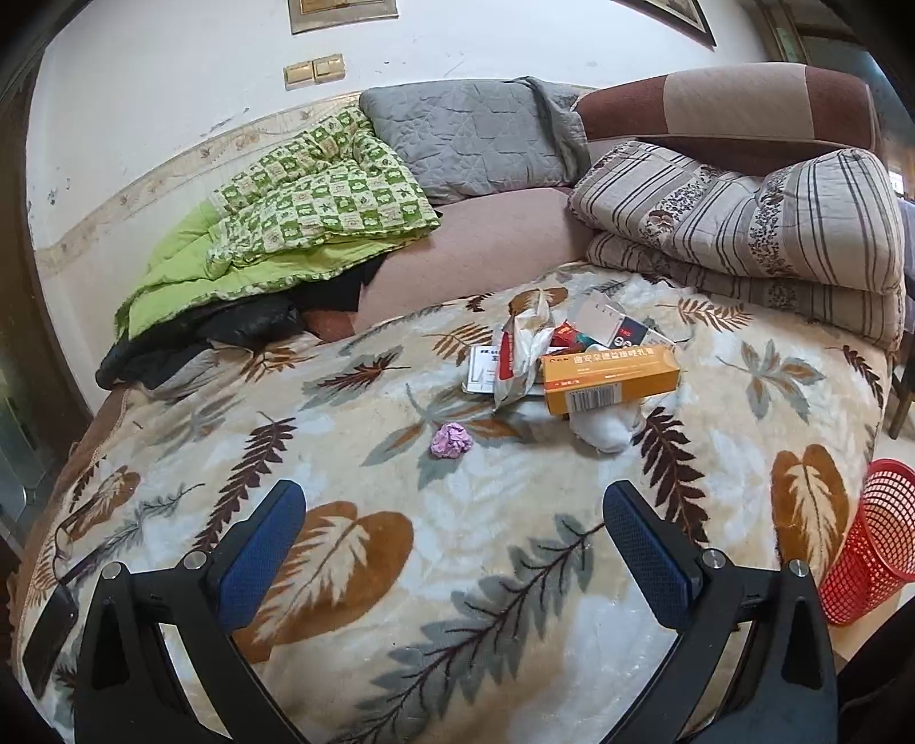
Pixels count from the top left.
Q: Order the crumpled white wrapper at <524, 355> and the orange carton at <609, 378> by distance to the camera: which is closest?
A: orange carton
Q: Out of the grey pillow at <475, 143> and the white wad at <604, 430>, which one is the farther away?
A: grey pillow
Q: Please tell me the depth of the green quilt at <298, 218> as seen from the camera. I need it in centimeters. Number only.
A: 57.1
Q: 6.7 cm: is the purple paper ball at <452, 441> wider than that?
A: No.
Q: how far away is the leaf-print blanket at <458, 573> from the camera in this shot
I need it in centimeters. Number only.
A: 19.1
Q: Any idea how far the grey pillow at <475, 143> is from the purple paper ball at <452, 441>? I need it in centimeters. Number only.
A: 79.5
